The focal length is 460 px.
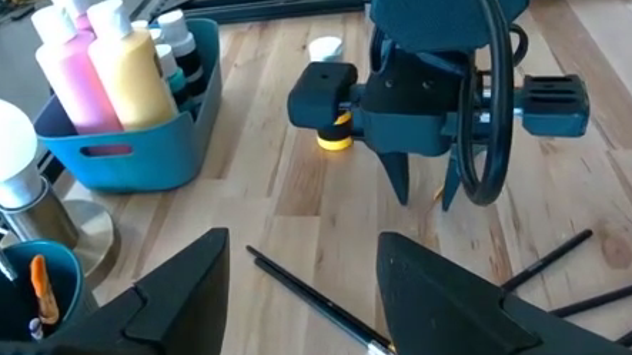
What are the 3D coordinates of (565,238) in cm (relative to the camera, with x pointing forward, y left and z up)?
(33.3, -16.9, -4.2)

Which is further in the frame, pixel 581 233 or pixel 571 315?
pixel 581 233

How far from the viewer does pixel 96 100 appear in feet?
1.193

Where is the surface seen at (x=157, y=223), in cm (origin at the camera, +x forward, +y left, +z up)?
(38.5, 13.7, -3.9)

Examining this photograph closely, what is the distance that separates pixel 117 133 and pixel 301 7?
1.250 ft

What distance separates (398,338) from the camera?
0.095 metres

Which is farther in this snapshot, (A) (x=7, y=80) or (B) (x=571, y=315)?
(A) (x=7, y=80)

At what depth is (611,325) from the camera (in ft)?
0.936

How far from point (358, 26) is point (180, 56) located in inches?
9.92

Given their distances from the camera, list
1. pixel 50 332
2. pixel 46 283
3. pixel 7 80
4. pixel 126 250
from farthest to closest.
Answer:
pixel 7 80
pixel 126 250
pixel 50 332
pixel 46 283

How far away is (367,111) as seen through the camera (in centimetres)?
25.3

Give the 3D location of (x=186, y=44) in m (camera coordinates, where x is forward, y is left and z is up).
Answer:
(0.463, 0.134, 0.136)

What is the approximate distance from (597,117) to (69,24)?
0.445 meters

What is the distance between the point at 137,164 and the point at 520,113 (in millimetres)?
290

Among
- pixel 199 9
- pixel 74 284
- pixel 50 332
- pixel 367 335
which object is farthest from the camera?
pixel 199 9

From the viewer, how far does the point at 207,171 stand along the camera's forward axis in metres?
0.428

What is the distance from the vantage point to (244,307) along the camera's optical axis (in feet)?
1.038

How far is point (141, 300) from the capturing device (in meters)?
0.068

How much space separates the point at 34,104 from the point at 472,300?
2813 millimetres

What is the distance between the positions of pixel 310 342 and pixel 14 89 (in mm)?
2925

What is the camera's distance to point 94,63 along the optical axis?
34.0cm

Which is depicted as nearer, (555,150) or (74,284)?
(74,284)

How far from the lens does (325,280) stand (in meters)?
0.328
